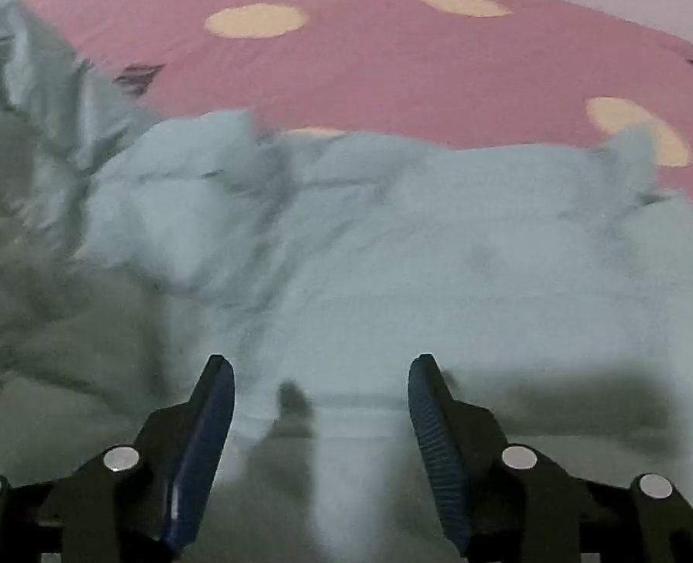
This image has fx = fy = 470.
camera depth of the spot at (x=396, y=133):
311 mm.
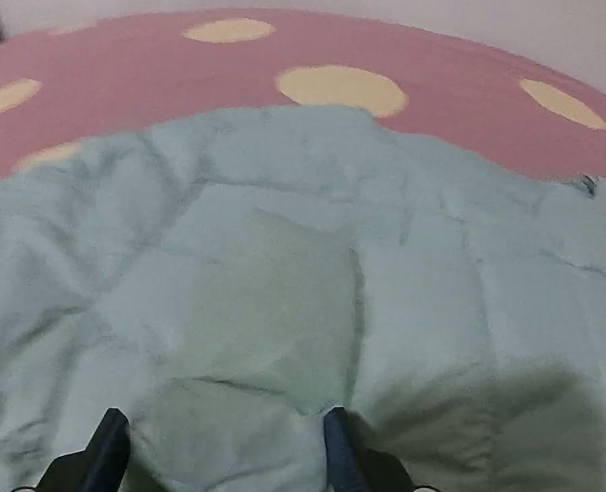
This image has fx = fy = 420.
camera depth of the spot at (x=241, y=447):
105 mm.
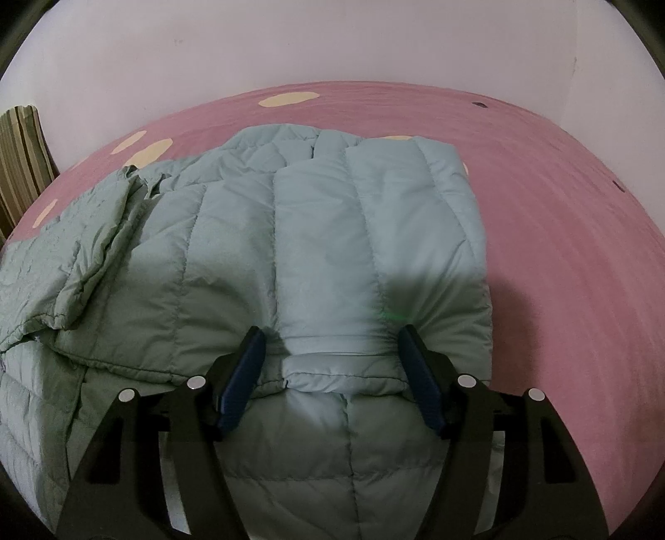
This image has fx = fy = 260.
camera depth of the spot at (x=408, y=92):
412 mm.
